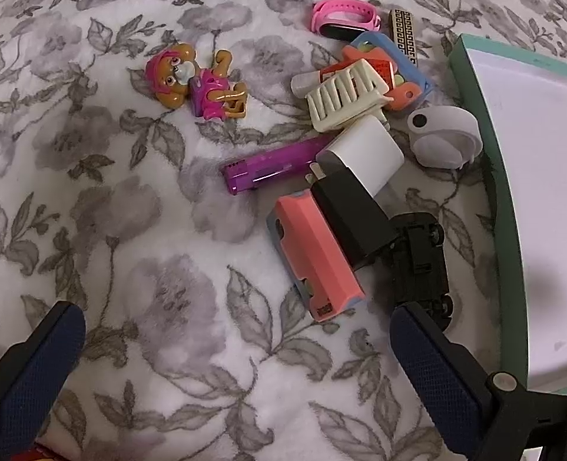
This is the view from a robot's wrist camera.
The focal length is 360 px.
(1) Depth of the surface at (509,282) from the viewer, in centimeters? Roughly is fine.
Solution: 21 cm
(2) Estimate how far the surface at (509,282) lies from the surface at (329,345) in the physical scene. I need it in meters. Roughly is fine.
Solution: 0.13 m
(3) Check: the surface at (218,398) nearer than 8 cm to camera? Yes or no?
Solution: no
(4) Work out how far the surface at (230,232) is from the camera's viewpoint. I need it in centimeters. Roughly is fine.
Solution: 22 cm
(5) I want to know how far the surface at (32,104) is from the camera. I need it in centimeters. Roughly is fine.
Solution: 24 cm
